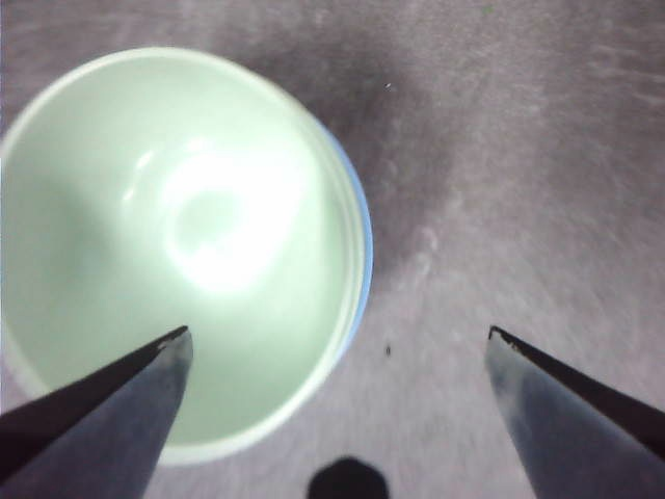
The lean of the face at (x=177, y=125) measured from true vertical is 27 degrees.
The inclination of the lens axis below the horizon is 77 degrees.
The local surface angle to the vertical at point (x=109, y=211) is 21 degrees.
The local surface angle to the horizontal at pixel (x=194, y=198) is 24 degrees.
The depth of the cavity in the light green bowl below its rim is 7 cm.
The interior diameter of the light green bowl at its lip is 13 cm.
